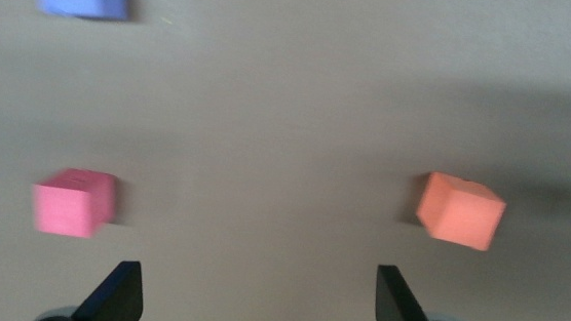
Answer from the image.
Going 50 cm along the direction the fingers point: short of the small matte orange foam cube at pixel (460,211) still?

no

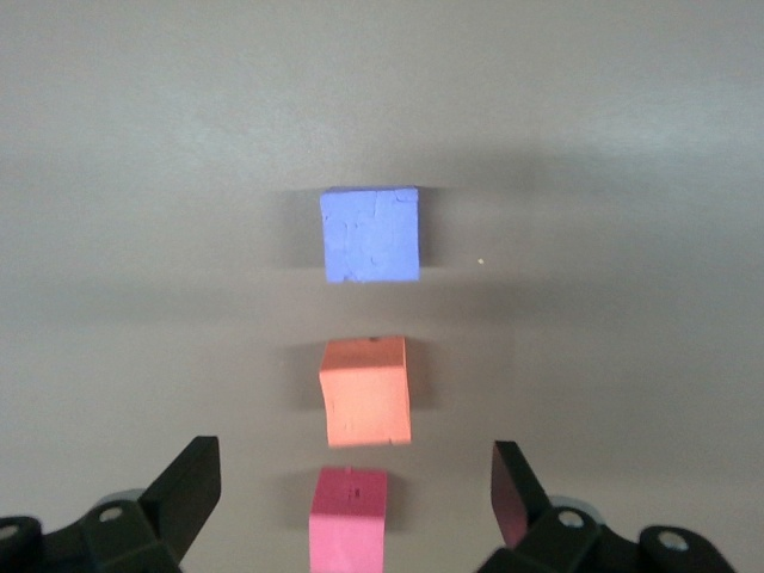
Going 40 cm along the direction the fingers point: short of the pink cube at pixel (346,528) still?

no

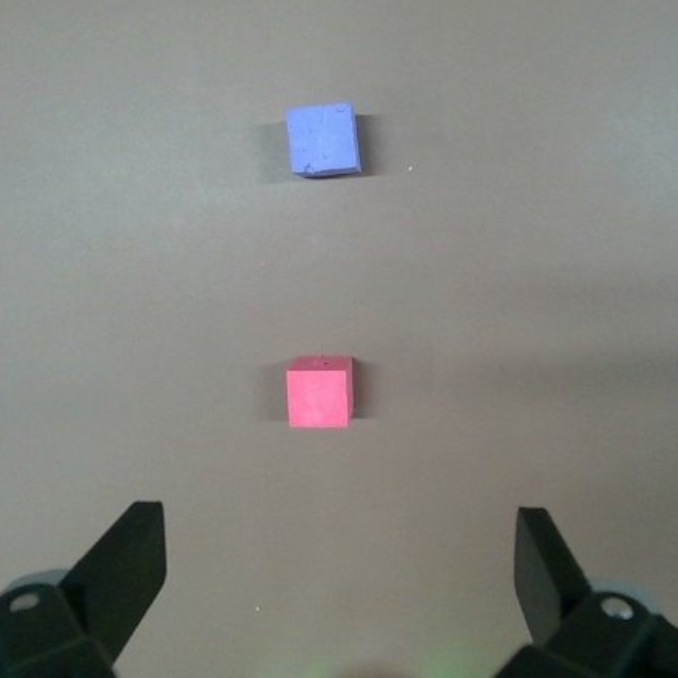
Going 20 cm along the direction the fingers point: short of the purple-blue cube still?

yes

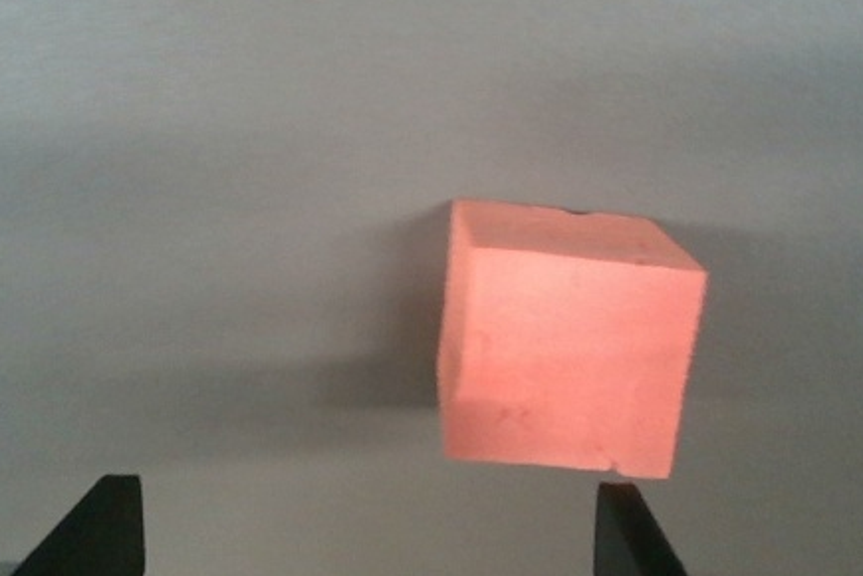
Going 2 cm along the direction the fingers point: short of the small matte orange foam cube still?

yes

